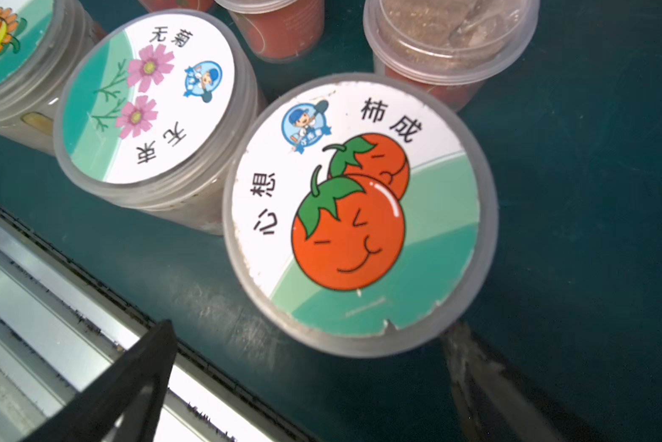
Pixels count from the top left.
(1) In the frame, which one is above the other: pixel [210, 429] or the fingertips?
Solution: The fingertips
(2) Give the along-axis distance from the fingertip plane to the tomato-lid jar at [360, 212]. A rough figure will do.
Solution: ~1 centimeter
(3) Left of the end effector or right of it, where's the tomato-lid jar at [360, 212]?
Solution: Right
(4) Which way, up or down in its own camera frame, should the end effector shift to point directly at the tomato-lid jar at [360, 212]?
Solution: Up
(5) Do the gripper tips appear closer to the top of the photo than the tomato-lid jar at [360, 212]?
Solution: No
